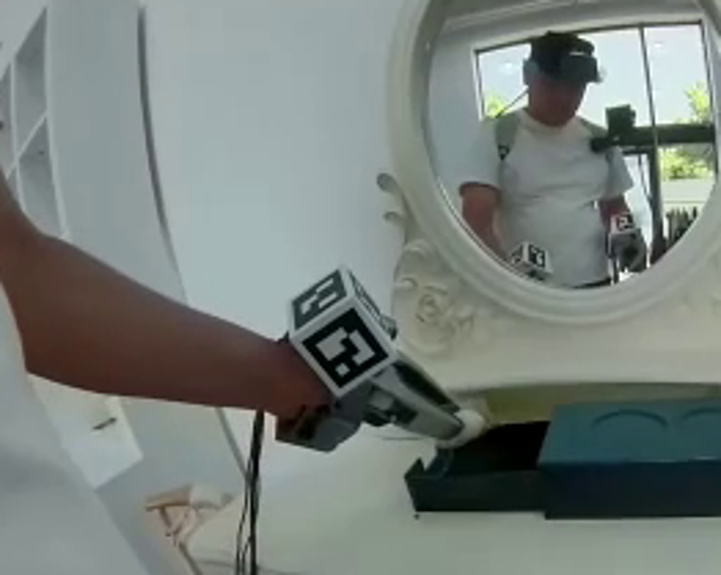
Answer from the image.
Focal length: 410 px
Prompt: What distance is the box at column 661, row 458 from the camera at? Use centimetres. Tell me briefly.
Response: The camera sees the box at column 661, row 458 at a depth of 27.5 centimetres.

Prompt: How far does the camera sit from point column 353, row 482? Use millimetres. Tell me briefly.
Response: The distance between the lens and point column 353, row 482 is 561 millimetres.

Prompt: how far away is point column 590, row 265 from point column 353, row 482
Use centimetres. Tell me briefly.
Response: Between point column 353, row 482 and point column 590, row 265, the distance is 49.1 centimetres.

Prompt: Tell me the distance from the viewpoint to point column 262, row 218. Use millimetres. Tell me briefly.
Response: The estimated depth of point column 262, row 218 from the camera is 989 millimetres.

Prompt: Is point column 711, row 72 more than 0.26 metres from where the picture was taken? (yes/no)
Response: yes

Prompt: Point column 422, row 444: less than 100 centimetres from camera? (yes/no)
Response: yes

